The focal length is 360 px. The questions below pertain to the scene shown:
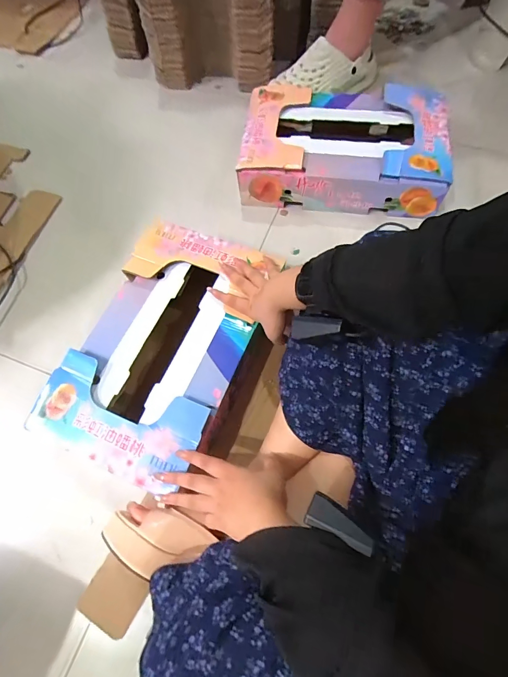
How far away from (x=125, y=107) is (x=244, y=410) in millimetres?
872

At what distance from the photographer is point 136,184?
1120 millimetres

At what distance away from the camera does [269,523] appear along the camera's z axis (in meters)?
0.350

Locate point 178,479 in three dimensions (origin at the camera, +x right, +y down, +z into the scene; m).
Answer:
(-0.097, 0.181, 0.465)

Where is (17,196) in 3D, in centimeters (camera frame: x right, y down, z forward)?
(-53.1, -31.8, 81.1)

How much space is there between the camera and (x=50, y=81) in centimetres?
92.6

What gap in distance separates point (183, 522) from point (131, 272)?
1.259 ft

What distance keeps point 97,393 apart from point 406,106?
0.788 metres

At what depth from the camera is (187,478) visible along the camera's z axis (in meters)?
0.460

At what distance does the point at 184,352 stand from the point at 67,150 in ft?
2.904

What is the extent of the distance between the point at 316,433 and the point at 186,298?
35.1 centimetres

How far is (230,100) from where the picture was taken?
90.2 centimetres

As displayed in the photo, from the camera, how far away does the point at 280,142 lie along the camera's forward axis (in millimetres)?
708

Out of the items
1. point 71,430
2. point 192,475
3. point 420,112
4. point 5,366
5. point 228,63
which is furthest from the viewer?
point 228,63

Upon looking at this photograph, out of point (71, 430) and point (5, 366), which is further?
point (5, 366)

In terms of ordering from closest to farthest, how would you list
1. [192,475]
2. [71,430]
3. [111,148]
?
1. [192,475]
2. [71,430]
3. [111,148]

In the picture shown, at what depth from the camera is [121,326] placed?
0.569 meters

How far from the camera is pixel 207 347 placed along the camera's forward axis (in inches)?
21.83

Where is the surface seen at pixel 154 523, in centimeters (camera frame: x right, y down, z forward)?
(-12.9, 23.9, 46.6)

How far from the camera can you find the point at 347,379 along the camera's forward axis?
18.02 inches

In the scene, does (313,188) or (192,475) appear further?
(313,188)

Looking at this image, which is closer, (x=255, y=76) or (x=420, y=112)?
(x=420, y=112)

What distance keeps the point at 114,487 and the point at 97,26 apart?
1188 mm
